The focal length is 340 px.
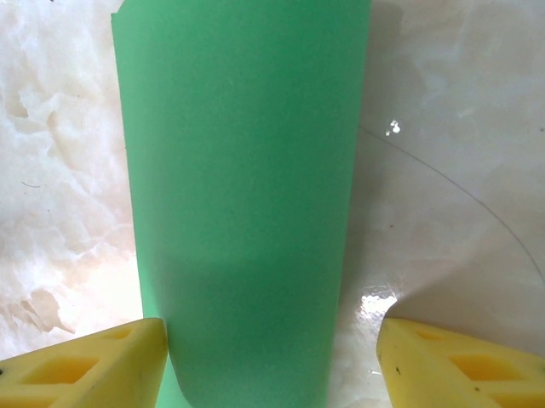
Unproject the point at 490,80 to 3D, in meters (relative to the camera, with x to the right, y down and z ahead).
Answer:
(0.043, -0.025, 0.066)

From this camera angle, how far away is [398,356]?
8.1 centimetres

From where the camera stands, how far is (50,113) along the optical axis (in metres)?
0.127

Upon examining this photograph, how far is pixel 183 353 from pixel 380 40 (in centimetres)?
9.3

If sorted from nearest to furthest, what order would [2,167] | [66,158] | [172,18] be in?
[172,18] < [66,158] < [2,167]

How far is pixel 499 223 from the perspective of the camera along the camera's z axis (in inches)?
2.87

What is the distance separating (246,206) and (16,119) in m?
0.127

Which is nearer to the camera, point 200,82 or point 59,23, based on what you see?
point 200,82

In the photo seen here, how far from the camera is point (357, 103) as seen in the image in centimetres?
7.3

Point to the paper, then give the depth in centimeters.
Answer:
[243,195], 7.0 centimeters

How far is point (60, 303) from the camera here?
0.556 ft

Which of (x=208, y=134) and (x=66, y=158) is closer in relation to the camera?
(x=208, y=134)

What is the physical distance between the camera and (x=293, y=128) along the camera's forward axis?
0.065 meters

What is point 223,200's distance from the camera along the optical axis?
0.071m

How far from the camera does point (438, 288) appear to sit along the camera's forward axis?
0.272 ft

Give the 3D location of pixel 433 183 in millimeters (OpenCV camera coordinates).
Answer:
(37, -6, 76)

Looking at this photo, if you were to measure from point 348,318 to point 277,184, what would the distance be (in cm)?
5.2

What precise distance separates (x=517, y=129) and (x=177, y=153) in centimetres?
7.0
